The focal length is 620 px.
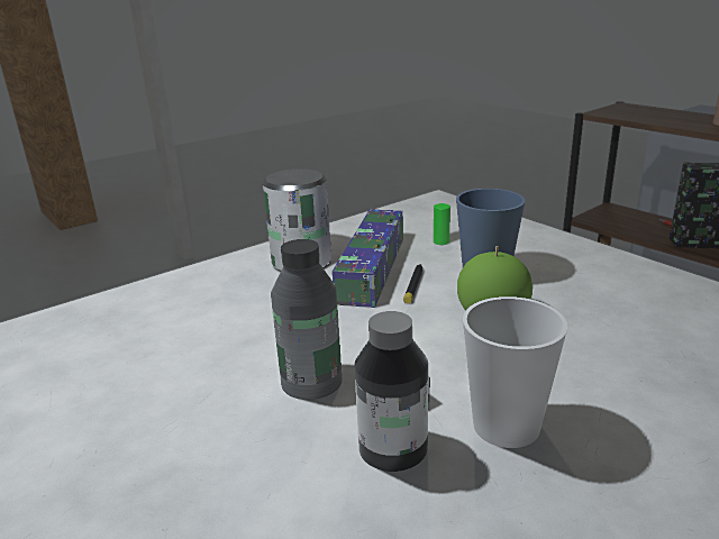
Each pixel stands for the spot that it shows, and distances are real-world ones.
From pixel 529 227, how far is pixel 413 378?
496mm

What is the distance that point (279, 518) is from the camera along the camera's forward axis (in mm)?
413

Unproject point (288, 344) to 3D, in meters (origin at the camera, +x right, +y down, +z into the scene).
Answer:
(-0.057, 0.060, 0.507)

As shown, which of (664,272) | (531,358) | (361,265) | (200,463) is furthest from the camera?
(664,272)

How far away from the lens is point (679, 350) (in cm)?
56.6

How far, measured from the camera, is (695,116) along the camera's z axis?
1.51m

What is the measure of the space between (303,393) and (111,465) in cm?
15.3

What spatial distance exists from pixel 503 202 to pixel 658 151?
2.01 metres

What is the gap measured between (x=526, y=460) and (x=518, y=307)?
11.3 cm

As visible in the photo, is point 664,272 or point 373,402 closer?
point 373,402

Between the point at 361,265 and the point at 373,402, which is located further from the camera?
the point at 361,265

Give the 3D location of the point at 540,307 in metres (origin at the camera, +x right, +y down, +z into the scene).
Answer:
(0.137, 0.028, 0.464)

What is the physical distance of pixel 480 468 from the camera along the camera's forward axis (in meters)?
0.44

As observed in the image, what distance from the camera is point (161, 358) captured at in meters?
0.59

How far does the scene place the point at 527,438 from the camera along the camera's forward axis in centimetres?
45.9

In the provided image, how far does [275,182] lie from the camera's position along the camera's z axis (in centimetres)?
71.3

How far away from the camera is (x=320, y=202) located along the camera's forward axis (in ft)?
2.37
